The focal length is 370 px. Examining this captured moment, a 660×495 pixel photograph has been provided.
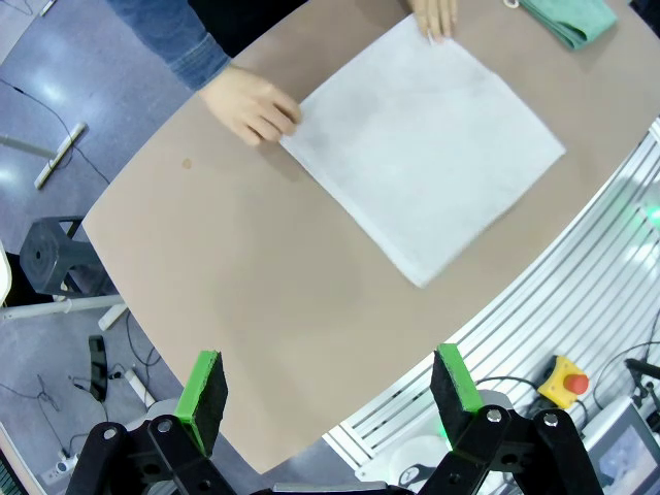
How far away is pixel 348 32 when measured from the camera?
1.879 feet

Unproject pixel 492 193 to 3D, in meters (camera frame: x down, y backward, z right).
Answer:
(-0.093, -0.529, 0.249)

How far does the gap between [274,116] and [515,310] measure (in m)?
0.543

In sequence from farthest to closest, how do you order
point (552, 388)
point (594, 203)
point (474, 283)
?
point (594, 203), point (552, 388), point (474, 283)

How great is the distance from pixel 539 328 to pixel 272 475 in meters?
1.402

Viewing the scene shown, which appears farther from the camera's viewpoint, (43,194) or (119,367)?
(43,194)

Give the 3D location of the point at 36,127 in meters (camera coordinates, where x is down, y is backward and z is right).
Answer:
(-0.823, -1.793, -1.900)

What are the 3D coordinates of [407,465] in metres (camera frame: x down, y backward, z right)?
(0.393, -0.609, 0.146)

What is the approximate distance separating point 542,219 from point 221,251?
51.6 centimetres

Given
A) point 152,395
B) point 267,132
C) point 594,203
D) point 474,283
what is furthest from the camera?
point 152,395

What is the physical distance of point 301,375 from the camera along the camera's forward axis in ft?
1.853

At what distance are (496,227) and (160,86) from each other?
1.760 m

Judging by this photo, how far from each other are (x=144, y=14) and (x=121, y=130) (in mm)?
1565

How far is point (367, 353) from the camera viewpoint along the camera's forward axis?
21.68 inches

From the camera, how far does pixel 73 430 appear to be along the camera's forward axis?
168.2cm

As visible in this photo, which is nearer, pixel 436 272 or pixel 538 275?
pixel 436 272

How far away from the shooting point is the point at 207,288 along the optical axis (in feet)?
1.948

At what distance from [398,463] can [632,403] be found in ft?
1.662

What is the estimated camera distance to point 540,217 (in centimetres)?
51.6

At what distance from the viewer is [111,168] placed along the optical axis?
1657mm

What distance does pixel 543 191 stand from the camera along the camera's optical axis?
1.694 feet

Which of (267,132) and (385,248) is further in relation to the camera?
(385,248)

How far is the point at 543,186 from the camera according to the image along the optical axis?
51.7cm
